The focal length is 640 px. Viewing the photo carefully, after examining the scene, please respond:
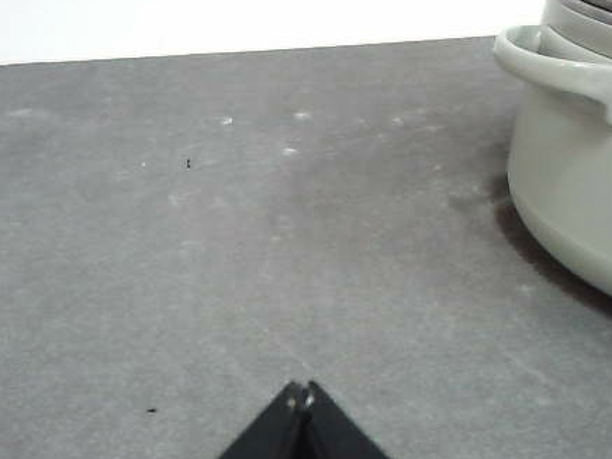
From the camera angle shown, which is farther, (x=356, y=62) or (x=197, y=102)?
(x=356, y=62)

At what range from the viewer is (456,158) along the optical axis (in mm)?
471

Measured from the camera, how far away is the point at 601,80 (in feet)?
0.851

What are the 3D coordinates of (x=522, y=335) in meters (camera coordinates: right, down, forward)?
(0.104, 0.051, 0.304)

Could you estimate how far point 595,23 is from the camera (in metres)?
0.278

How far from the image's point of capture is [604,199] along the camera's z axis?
0.938ft

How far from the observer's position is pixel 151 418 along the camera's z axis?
263 millimetres

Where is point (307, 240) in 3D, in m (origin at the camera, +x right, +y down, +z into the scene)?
(0.001, 0.006, 0.381)

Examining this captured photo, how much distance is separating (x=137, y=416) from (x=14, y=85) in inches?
18.91

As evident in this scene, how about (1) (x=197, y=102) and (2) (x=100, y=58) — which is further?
(2) (x=100, y=58)

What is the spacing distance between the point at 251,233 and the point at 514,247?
0.155 meters

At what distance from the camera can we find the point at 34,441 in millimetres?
254

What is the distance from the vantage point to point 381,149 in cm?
48.7

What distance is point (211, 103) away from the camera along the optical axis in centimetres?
58.2

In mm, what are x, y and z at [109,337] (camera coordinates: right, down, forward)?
(-96, 53, 308)

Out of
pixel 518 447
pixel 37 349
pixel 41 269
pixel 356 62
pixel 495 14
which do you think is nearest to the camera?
pixel 518 447

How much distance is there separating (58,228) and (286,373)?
195 mm

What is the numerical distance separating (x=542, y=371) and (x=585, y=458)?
0.047m

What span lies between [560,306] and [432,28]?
1.626 feet

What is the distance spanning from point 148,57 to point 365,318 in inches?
19.91

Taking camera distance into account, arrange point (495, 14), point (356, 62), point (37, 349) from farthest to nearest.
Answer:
point (495, 14), point (356, 62), point (37, 349)

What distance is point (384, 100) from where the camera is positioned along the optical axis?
1.883ft

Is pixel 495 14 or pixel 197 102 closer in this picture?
pixel 197 102
